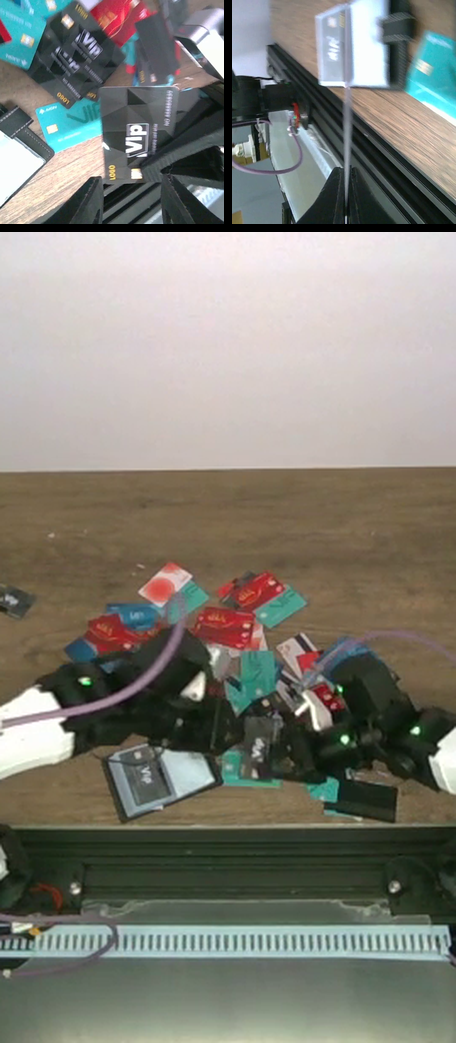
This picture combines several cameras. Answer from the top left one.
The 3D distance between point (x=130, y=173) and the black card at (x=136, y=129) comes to 4 centimetres.
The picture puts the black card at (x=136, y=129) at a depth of 15 centimetres.
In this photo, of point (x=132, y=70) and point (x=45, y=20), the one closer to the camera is point (x=45, y=20).
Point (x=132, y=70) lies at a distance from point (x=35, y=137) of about 15 centimetres.
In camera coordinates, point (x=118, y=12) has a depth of 24 centimetres.
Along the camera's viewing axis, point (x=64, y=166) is 23 centimetres out.
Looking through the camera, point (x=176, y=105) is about 14 centimetres away.
